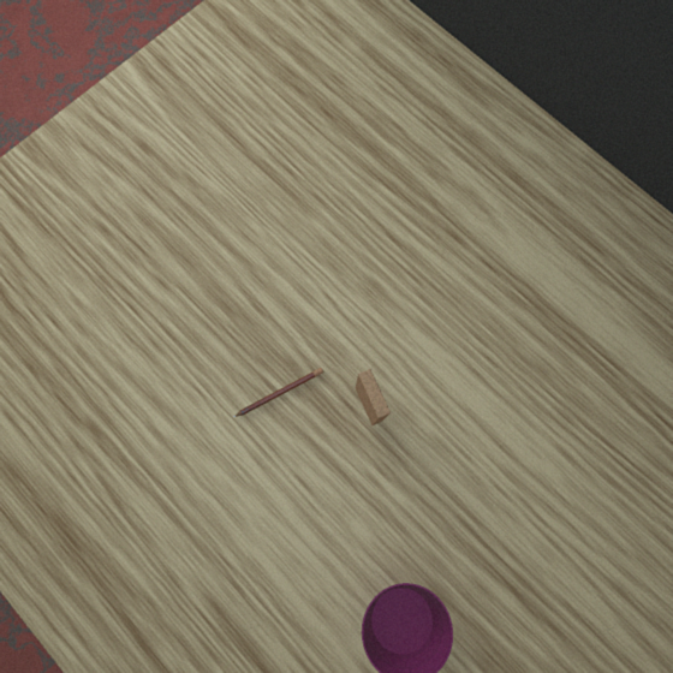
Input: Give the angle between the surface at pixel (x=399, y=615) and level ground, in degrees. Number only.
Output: 0
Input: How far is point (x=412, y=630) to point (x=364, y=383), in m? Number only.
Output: 0.314
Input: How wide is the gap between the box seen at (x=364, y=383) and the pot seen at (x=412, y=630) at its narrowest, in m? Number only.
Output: 0.188
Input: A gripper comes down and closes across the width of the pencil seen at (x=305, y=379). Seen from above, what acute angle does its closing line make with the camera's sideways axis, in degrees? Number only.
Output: 61
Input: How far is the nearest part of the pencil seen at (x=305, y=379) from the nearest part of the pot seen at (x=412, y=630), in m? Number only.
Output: 0.273
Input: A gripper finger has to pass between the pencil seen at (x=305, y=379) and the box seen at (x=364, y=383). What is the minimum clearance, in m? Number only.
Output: 0.048
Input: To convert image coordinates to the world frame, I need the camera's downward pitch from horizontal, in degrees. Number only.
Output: 76
